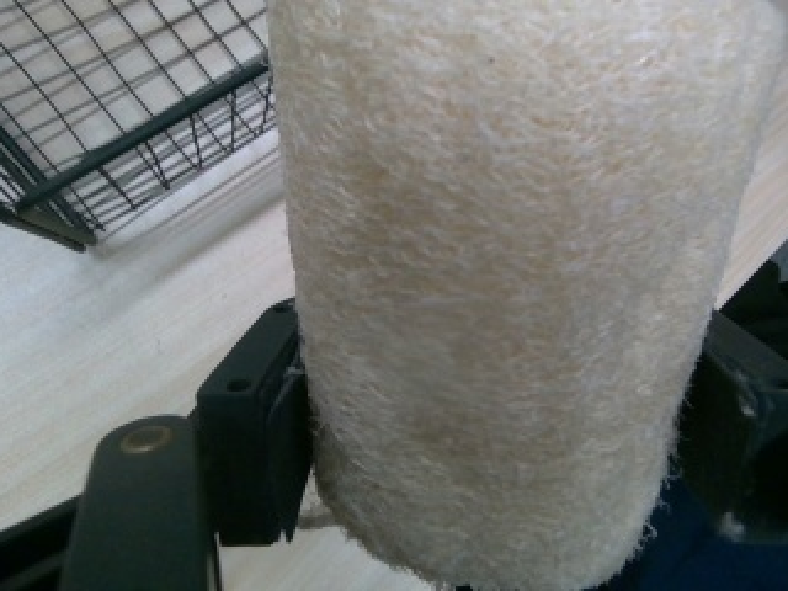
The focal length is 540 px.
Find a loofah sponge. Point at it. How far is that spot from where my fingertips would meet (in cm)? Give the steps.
Where the fingertips would meet: pixel (479, 331), depth: about 11.4 cm
Loofah sponge: pixel (503, 284), depth: about 5.2 cm
Forward = object depth - fingertip depth = 5.2 - 11.4 = -6.2 cm
Right of the fingertips: about -0.3 cm
Down from the fingertips: about -0.9 cm
Total distance = sqrt(forward^2 + right^2 + down^2) = sqrt((-6.2)^2 + (-0.3)^2 + (-0.9)^2) = 6.3 cm
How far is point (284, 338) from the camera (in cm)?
8.2
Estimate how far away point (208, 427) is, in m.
0.068
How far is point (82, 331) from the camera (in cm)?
19.1
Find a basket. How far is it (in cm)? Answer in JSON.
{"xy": [70, 136], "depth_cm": 19.0}
